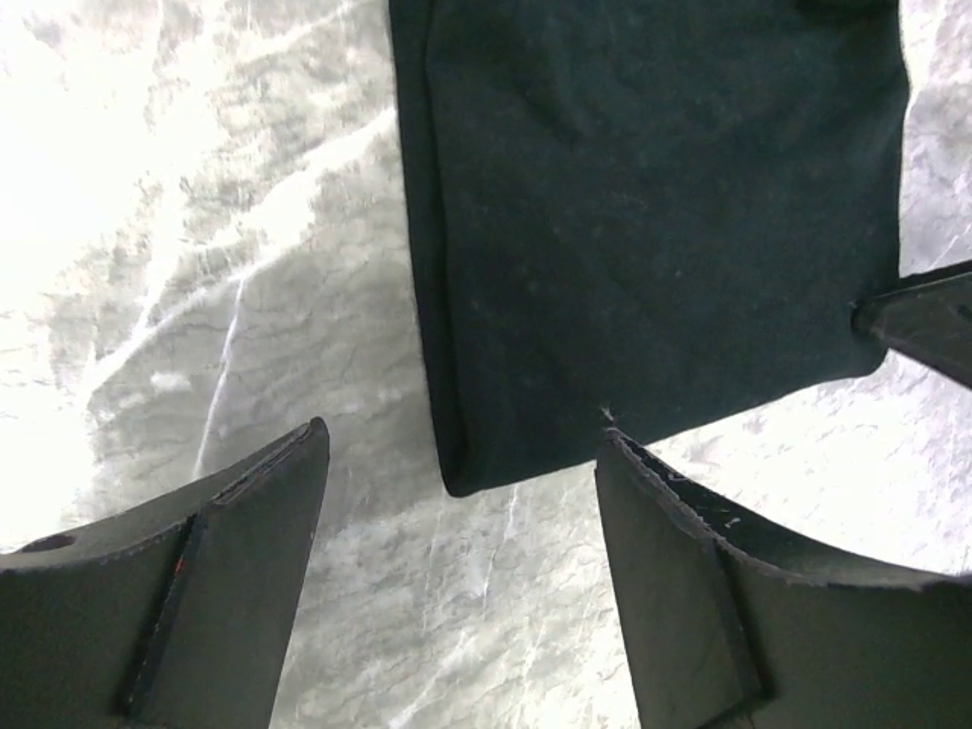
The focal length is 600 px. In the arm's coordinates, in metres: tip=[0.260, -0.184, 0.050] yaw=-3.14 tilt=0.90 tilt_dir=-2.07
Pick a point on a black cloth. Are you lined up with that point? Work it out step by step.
Black cloth: at (653, 183)
Where the gripper would land, going straight down: (398, 411)
Offset right in the picture ≈ 0.093 m
Offset up in the picture ≈ 0.076 m
Picture right, in the arm's axes = (cos(yaw), sin(yaw)) = (cos(-3.14), sin(-3.14)) = (-1.000, -0.002)
Picture up, in the arm's axes = (-sin(yaw), cos(yaw)) = (0.002, -1.000)
Move = offset right · picture right + offset up · picture up = 0.093 · (-1.000, -0.002) + 0.076 · (0.002, -1.000) = (-0.093, -0.076) m
New position = tip + move = (0.260, -0.184) + (-0.093, -0.076) = (0.167, -0.260) m
Length of the move = √((-0.093)² + (-0.076)²) = 0.120 m
Lined up (within 0.02 m)? 0.120 ≥ 0.02, so no
